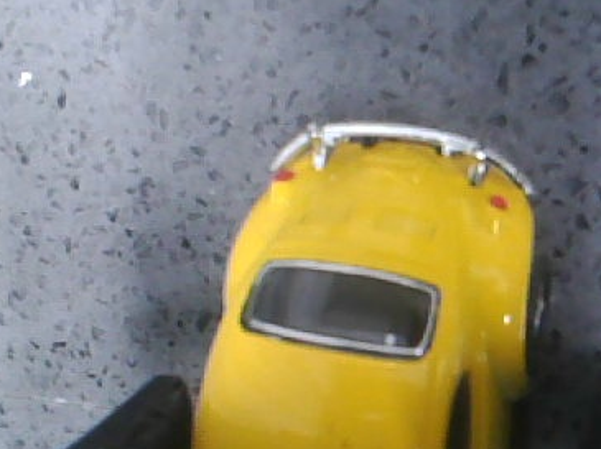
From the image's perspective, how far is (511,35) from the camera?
12.1 cm

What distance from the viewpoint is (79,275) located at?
0.533 feet

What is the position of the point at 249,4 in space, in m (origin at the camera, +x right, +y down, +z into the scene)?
(-0.008, -0.037, 0.140)

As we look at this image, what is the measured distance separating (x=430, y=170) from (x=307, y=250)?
0.070 ft

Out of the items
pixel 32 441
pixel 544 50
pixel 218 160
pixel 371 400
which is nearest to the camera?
pixel 371 400

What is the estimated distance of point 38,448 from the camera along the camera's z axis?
172mm

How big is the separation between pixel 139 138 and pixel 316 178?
48mm

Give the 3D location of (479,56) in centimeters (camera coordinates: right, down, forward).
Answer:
(2.8, -2.6, 12.4)

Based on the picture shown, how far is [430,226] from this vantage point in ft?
0.352

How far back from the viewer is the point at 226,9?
5.58 inches

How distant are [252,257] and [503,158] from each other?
41mm

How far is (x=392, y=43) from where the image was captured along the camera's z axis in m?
0.129

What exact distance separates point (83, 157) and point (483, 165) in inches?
3.16

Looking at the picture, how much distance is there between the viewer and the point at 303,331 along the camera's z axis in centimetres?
10.4

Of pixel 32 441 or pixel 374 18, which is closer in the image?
pixel 374 18

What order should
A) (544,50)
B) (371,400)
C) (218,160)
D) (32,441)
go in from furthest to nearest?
(32,441), (218,160), (544,50), (371,400)

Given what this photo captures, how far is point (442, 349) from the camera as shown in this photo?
9.9cm

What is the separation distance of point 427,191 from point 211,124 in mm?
49

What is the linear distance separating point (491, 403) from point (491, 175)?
0.033m

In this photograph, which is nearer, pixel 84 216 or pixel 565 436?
pixel 565 436

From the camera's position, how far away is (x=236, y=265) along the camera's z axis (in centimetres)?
11.8

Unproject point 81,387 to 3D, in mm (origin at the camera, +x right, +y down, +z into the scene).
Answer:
(-43, 32, 166)

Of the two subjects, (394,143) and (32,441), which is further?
(32,441)
